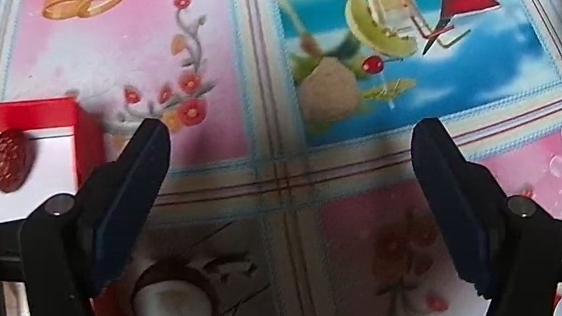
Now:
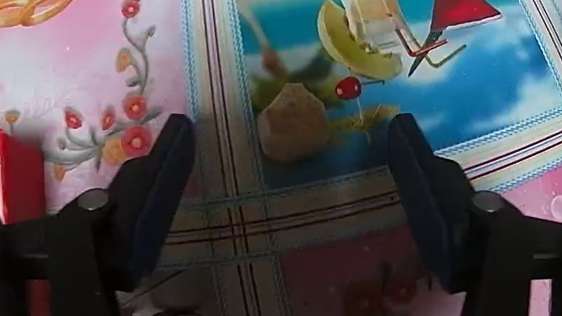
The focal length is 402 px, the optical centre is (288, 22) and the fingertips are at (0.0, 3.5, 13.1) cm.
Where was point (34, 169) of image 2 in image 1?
[94, 139]
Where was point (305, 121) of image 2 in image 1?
[339, 91]
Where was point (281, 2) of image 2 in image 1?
out of view
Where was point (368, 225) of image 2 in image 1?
[395, 177]
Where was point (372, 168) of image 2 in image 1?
[395, 129]
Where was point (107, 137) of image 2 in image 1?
[164, 109]
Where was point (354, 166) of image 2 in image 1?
[380, 127]
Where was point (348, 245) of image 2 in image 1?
[378, 194]
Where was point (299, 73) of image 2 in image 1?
[331, 53]
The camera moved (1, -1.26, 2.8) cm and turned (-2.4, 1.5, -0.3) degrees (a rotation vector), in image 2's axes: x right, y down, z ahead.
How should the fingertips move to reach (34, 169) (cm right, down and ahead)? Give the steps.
Same point in image 1: (94, 139)
Lens distortion: too large to triangulate
Depth by eye ~ 11.5 cm
Right of the camera ~ -9.1 cm
Down from the camera ~ 5.2 cm
Offset = (right, down, depth) - fingertips = (-9.1, 5.2, 11.5) - (0.0, 3.5, 13.1) = (-9.1, 1.7, -1.6) cm
Between the fingers? no
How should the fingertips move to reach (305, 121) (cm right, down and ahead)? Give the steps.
Same point in image 1: (339, 91)
Lens distortion: small
With the camera's turn undone = (339, 91) rotated by (2.4, -1.5, 0.3) degrees = (328, 74)
Disparity in y = 74 - 121 = -47 px
Pixels from centre = 74 - 22 = 52 px
Depth = (focal length * move down - pixels from centre * move ahead) / disparity = (402 * (-1.26) - 52 * 2.8) / (-47) = (-506.52 - 145.6) / (-47) = -652.12 / (-47) = 13.9 cm
Right of the camera = (x - centre x) * depth / focal length = (305 - 288) * 13.9 / 402 = 0.6 cm
Down from the camera = (y - centre y) * depth / focal length = (121 - 22) * 13.9 / 402 = 3.4 cm
Offset = (right, down, depth) - fingertips = (0.6, 3.4, 13.9) - (0.0, 3.5, 13.1) = (0.6, -0.1, 0.8) cm
Between the fingers? maybe
